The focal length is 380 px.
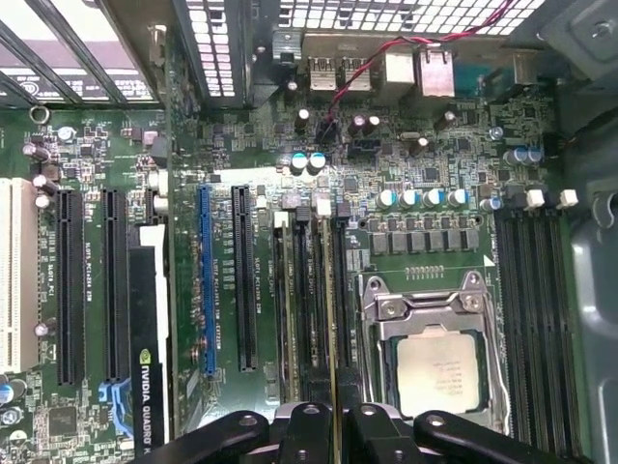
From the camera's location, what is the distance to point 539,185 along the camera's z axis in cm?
21.7

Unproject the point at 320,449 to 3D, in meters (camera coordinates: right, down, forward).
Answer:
(0.003, 0.051, 0.093)

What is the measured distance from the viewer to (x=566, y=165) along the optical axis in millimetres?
220

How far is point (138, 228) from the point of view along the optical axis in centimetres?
12.9

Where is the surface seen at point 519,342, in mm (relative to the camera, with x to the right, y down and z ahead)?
(117, 58, 208)

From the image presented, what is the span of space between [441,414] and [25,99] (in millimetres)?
218

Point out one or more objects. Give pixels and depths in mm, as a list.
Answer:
- ram [333,309]: 190 mm
- CPU socket [439,371]: 195 mm

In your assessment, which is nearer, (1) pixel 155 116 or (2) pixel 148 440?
(2) pixel 148 440

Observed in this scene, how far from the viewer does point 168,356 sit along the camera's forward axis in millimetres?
121

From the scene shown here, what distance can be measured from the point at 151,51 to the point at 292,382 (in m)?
0.155

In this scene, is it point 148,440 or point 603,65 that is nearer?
point 148,440

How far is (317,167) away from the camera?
0.194 m

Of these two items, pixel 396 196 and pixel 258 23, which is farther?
pixel 396 196

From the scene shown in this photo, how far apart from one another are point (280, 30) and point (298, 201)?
7.8 cm

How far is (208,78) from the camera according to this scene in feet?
0.550

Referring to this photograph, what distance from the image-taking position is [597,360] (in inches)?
8.14

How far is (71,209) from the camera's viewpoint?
0.176 m

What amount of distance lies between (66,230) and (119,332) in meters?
0.054
